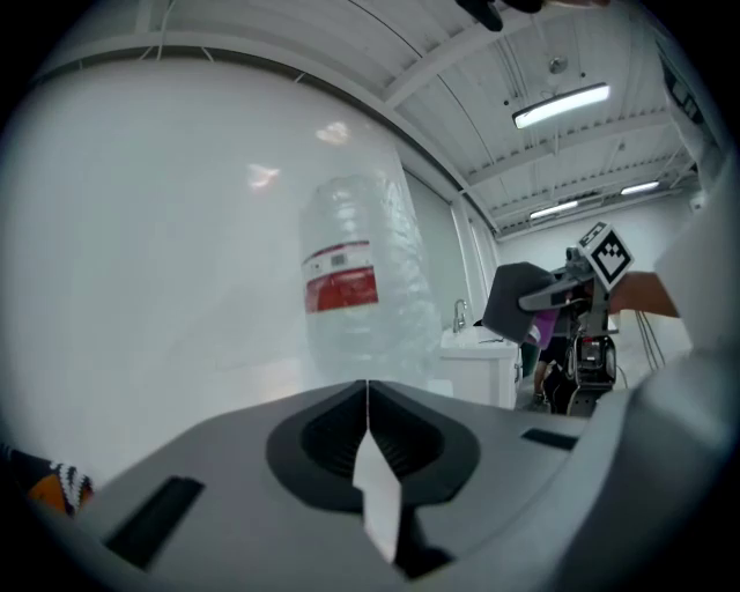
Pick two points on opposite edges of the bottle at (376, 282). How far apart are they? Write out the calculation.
True size ~ 20.8 cm
Opposite edges: (304, 289), (425, 278)
Size in pixels = sqrt((425 - 304)**2 + (289 - 278)**2) = 121 px
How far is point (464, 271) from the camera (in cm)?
235.9
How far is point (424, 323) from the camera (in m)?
0.285
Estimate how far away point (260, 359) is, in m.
0.461
